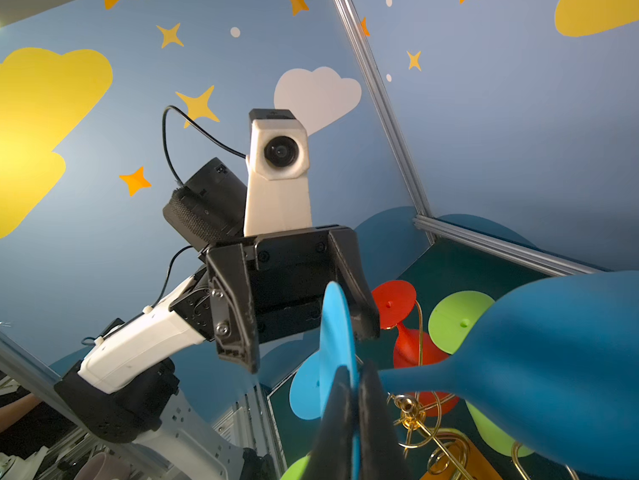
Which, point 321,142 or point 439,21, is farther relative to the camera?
point 321,142

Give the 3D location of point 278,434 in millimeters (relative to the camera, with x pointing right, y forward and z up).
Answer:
(-93, 750, -438)

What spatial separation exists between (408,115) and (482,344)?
2.502 feet

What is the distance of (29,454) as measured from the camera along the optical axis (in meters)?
1.195

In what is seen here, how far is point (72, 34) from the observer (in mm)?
583

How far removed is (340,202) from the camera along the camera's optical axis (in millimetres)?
862

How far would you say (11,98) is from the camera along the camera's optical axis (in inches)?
22.99

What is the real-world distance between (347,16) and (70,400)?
2.926 feet

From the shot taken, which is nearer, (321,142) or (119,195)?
(119,195)

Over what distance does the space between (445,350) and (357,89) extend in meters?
0.724

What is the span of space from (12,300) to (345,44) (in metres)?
0.938

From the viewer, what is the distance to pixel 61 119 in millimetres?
614

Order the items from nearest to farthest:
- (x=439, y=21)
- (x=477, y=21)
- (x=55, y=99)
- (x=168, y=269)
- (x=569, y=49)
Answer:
1. (x=569, y=49)
2. (x=477, y=21)
3. (x=439, y=21)
4. (x=55, y=99)
5. (x=168, y=269)

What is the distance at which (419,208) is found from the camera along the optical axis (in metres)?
0.941

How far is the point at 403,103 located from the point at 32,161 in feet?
2.741

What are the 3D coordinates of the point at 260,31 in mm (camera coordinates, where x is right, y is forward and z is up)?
(-143, 681, 480)

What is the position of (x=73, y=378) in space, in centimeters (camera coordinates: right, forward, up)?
(-29.9, 40.3, -15.6)

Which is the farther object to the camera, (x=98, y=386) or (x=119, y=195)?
(x=119, y=195)

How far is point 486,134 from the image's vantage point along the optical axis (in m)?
0.575

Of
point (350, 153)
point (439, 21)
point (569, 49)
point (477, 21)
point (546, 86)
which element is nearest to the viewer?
point (569, 49)

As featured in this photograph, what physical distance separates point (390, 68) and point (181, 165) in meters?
0.577

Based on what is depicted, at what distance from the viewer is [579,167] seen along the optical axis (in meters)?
0.451

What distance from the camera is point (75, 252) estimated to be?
2.243ft
